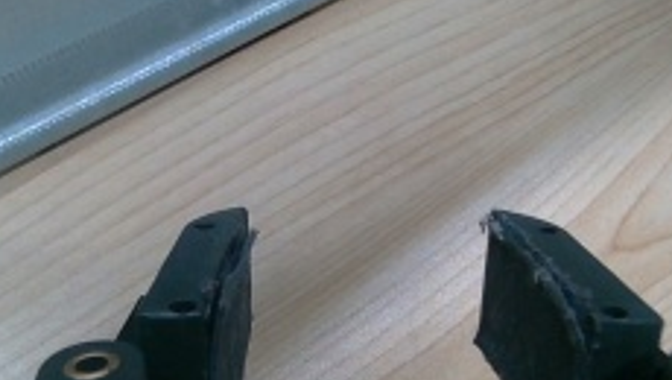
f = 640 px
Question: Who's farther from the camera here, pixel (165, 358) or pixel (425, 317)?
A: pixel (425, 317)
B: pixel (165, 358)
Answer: A

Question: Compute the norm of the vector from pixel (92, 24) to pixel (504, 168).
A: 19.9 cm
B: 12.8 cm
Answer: B

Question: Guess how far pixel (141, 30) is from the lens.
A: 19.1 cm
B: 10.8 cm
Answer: A

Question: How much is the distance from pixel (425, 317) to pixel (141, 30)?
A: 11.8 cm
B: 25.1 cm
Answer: A

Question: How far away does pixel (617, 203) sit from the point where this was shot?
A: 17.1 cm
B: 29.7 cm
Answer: A

